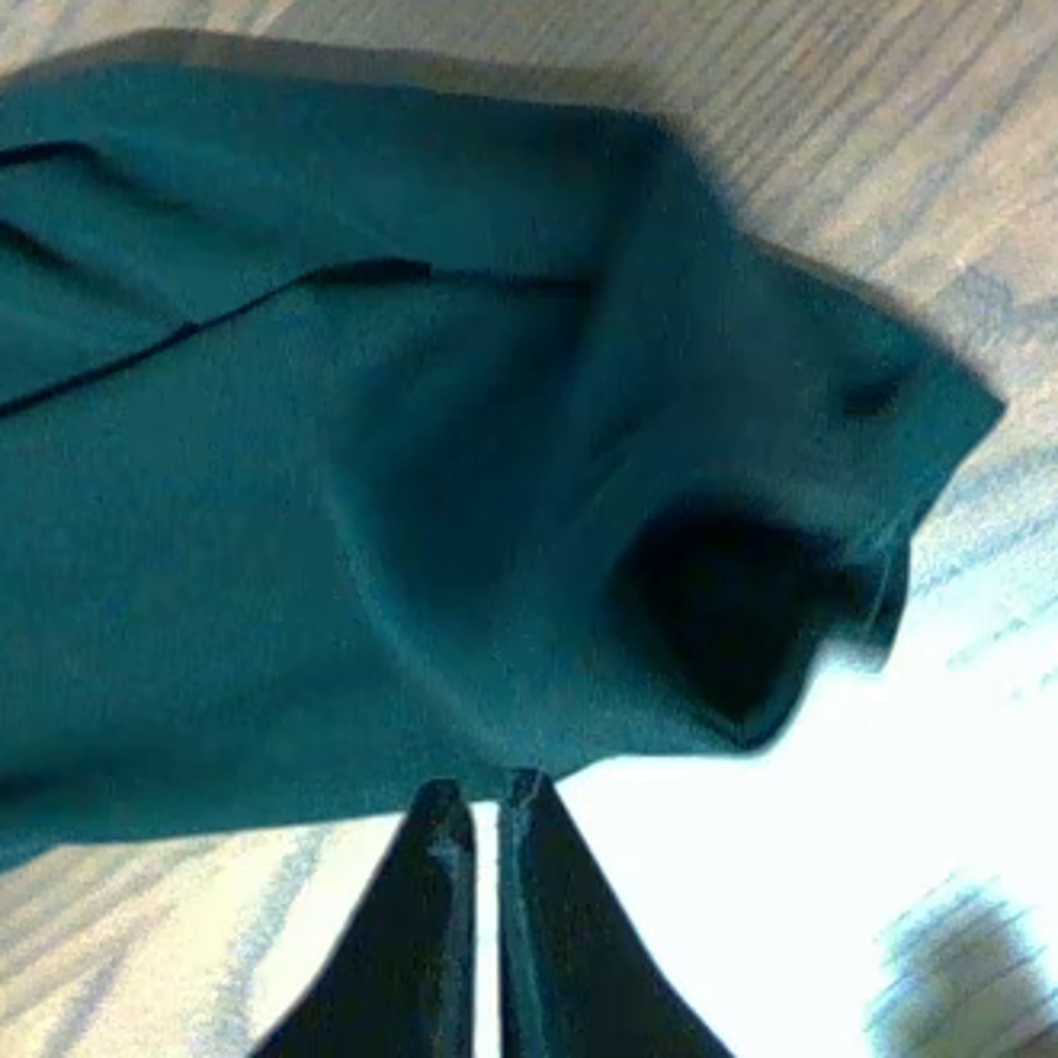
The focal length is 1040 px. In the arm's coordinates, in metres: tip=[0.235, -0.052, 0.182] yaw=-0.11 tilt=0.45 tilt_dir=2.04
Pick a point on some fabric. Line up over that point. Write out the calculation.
Fabric: at (184, 450)
Going straight down, the gripper lands at: (664, 571)
Gap right in the picture ≈ -0.140 m
Gap up in the picture ≈ 0.031 m
Picture right, in the arm's axes = (cos(yaw), sin(yaw)) = (cos(-0.11), sin(-0.11)) = (0.994, -0.110)
Picture up, in the arm's axes = (-sin(yaw), cos(yaw)) = (0.110, 0.994)
Move = gap right · picture right + gap up · picture up = -0.140 · (0.994, -0.110) + 0.031 · (0.110, 0.994) = (-0.136, 0.046) m
New position = tip + move = (0.235, -0.052) + (-0.136, 0.046) = (0.099, -0.006) m
Distance to move = √((-0.136)² + 0.046²) = 0.144 m
Lined up before the move (within 0.02 m)? 0.144 ≥ 0.02, so no
